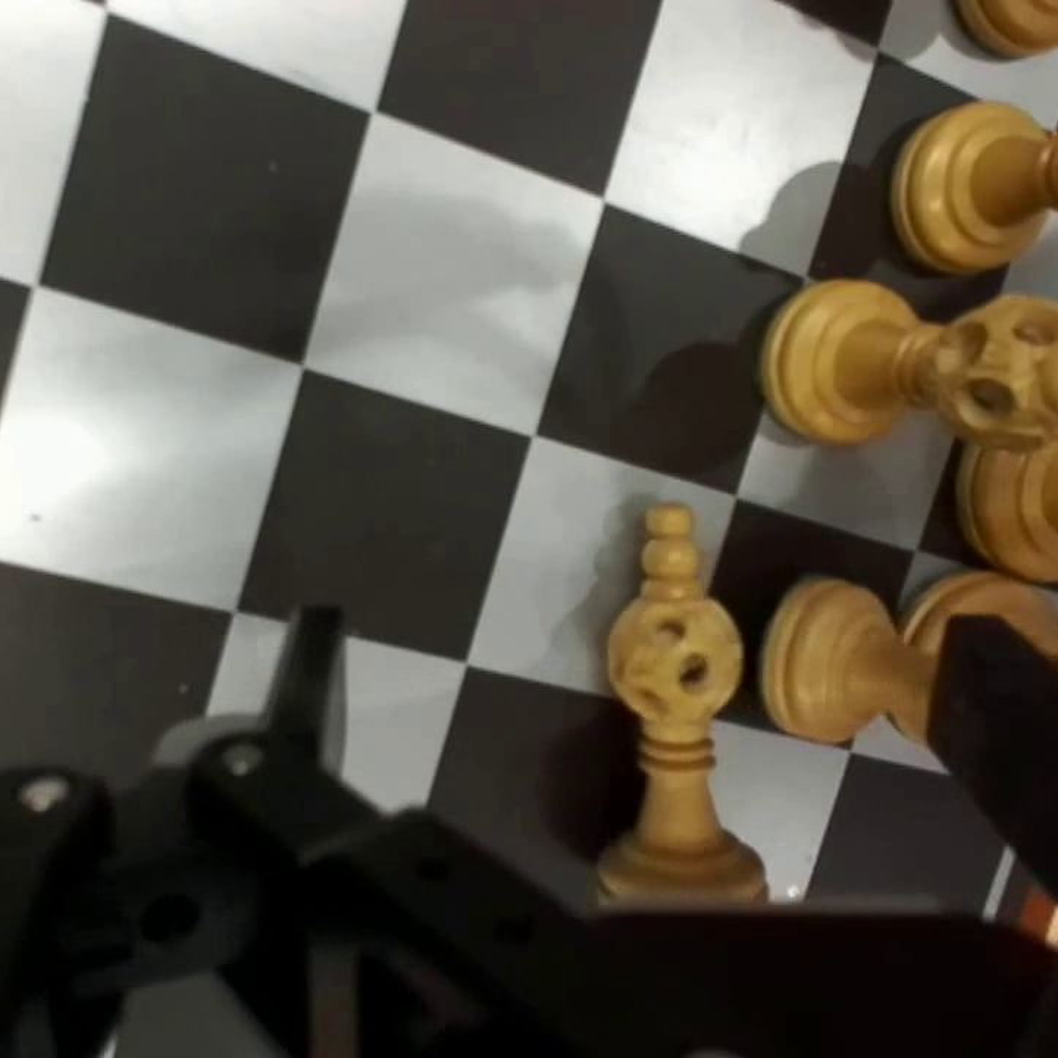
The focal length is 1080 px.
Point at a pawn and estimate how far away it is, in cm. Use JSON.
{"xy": [1016, 372], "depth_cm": 14.0}
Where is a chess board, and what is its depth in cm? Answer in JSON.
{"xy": [219, 310], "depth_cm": 16.0}
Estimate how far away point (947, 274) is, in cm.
19.2
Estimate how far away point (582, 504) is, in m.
0.181
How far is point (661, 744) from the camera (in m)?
0.173
